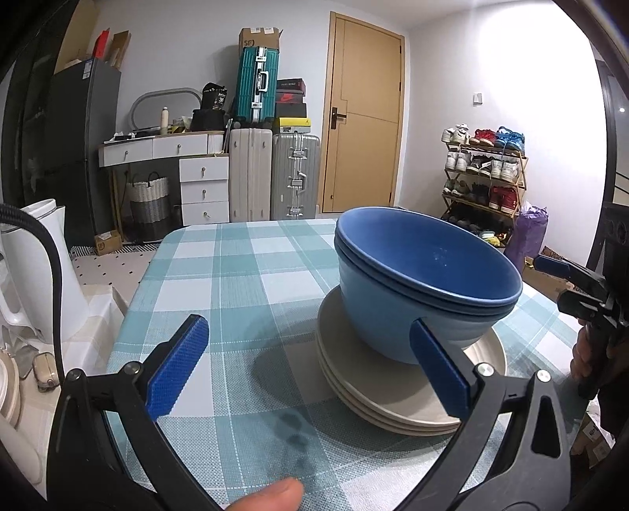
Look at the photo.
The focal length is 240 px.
I want to know how far the spot at pixel column 415, row 131 is from the camera. Use a full sentence.
Measured from the camera, the spot at pixel column 415, row 131 is 2.86 m away.
How far is the spot at pixel column 417, row 92 from where the picture was taken? Use a full sentence.
The range from the camera to the spot at pixel column 417, row 92 is 2.66 m.
How far back from the lens is the spot at pixel column 243, row 271? Use a full sentence.
From where the picture was taken, the spot at pixel column 243, row 271 is about 0.41 m away.
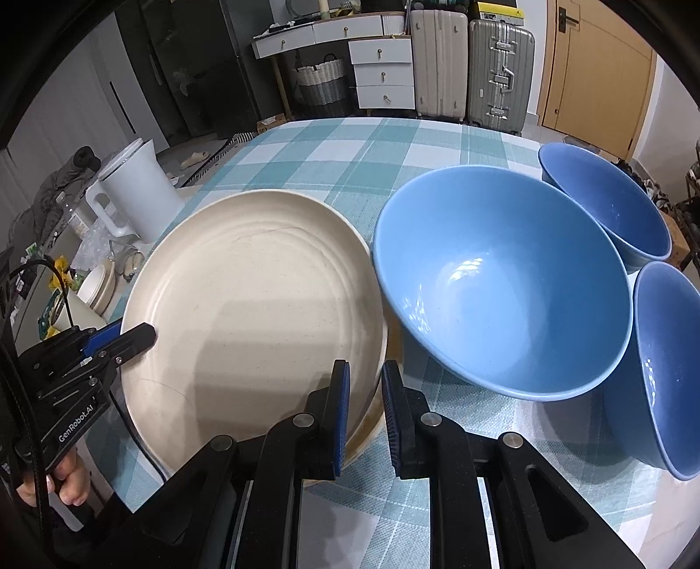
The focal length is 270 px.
I want to know how far the spot at pixel column 579, row 219 is from the camera. Use a full sentence.
Measured from the camera, the spot at pixel column 579, row 219 is 0.15 m away.
How far is the spot at pixel column 411, row 88 from where the picture was taken? Use a full sentence.
The range from the camera to the spot at pixel column 411, row 88 is 1.31 m.
How far back from the lens is the spot at pixel column 203, row 381? Use a full sentence.
From where the picture was taken, the spot at pixel column 203, row 381 is about 0.15 m away.
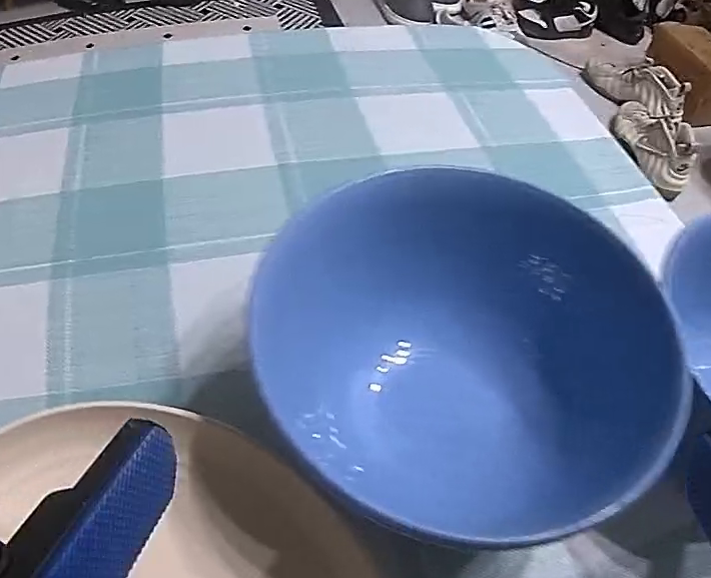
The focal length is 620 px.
I want to know how far the spot at pixel column 591, row 18 is from the camera. Use a full sentence.
Measured from the camera, the spot at pixel column 591, row 18 is 1.92 m away.
How far is the spot at pixel column 421, row 250 from where the picture was taken? Use a full sentence.
The range from the camera to the spot at pixel column 421, row 250 is 0.34 m.
How far back from the lens is the spot at pixel column 472, row 227? Use a full sentence.
From where the picture was taken, the spot at pixel column 472, row 227 is about 0.34 m away.
